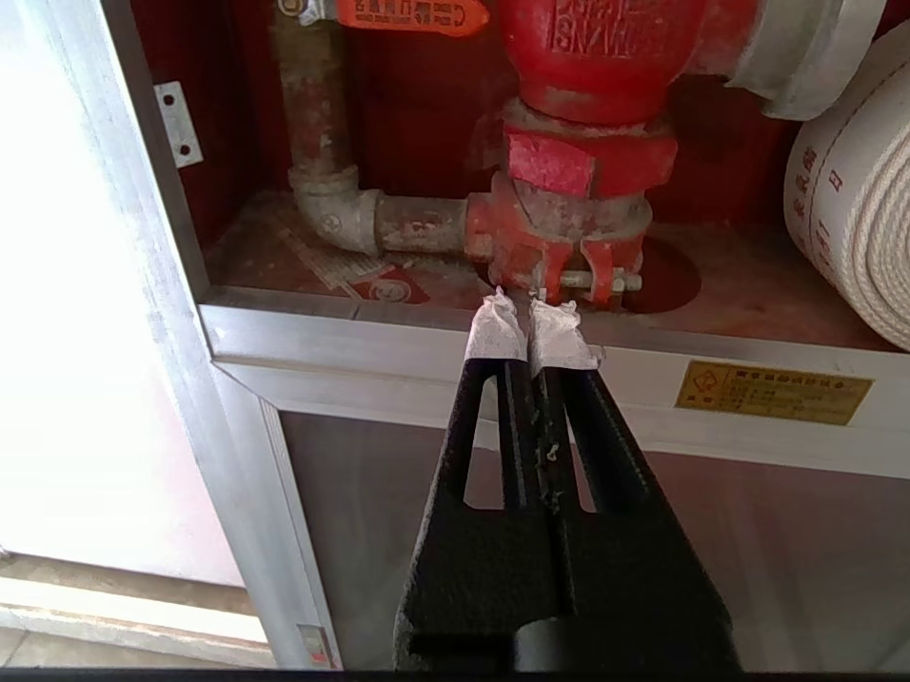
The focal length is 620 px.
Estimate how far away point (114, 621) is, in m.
1.093
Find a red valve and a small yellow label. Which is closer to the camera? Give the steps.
Red valve: at (593, 57), depth ≈ 27.3 cm
Small yellow label: at (773, 393), depth ≈ 32.5 cm
Depths: 27.3 < 32.5
Closer: red valve
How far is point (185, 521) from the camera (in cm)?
90.7
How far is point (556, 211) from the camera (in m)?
0.332
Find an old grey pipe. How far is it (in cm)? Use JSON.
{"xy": [317, 125], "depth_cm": 34.5}
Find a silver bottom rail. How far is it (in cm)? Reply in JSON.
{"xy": [393, 334], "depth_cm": 33.4}
